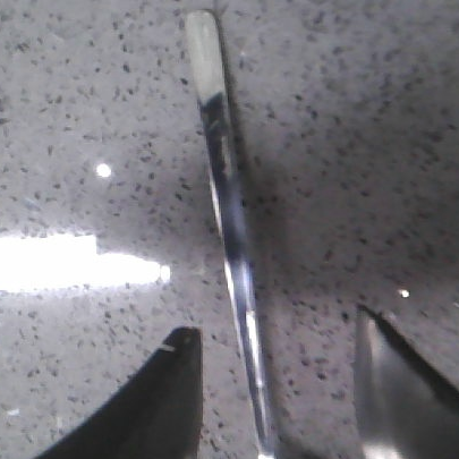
**What lateral and vertical jog brings the TCP onto the line toward the spoon at (202, 34)? Tell me briefly.**
Correction is 0.9 inches to the left and 2.5 inches up.

**how far forward along the approach axis is the spoon at (202, 34) relative to the finger tips
Tell me briefly.**
2.7 inches.

